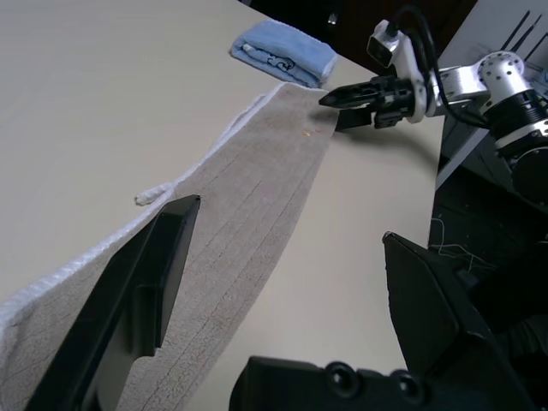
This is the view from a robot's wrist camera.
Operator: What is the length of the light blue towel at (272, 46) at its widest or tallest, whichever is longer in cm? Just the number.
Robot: 13.2
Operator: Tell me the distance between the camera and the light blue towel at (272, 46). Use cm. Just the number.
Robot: 45.9
